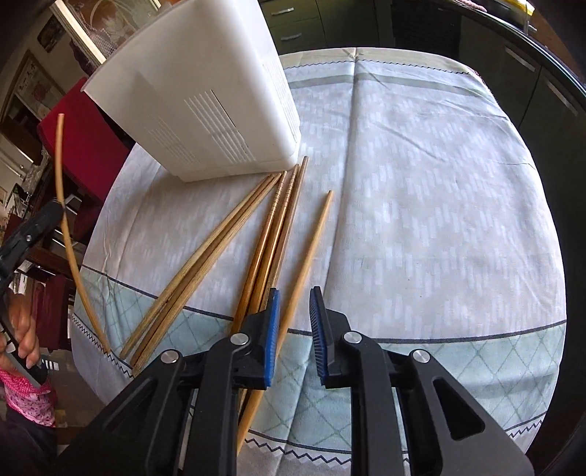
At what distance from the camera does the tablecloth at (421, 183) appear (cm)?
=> About 15.2 centimetres
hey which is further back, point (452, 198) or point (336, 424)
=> Point (452, 198)
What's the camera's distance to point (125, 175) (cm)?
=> About 29.0 centimetres
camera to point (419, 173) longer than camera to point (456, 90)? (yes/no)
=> No
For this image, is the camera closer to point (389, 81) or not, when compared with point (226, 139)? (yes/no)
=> No
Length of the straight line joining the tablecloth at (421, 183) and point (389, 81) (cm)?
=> About 16.4 centimetres
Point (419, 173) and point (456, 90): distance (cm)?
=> About 17.6 centimetres
